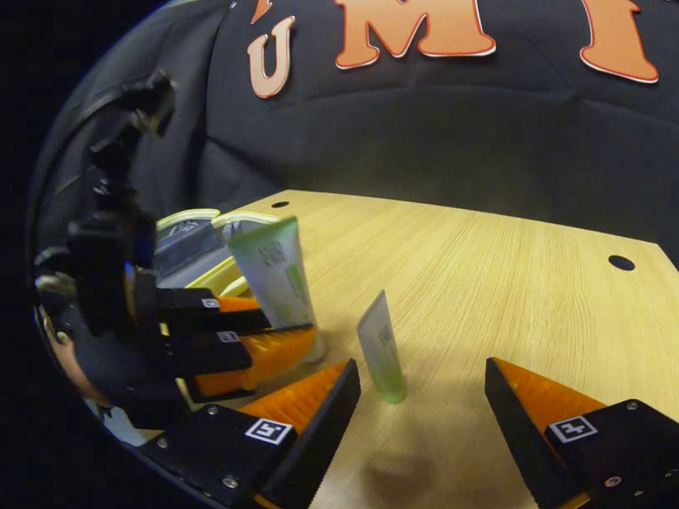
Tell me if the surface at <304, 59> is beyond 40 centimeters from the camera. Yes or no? Yes.
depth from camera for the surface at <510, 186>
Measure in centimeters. 46.5 centimeters.
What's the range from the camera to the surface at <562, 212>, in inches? 16.4 inches.
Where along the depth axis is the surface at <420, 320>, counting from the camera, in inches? 11.9 inches.
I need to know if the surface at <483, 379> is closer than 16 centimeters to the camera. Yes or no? No.
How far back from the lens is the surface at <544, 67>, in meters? 0.259 meters.
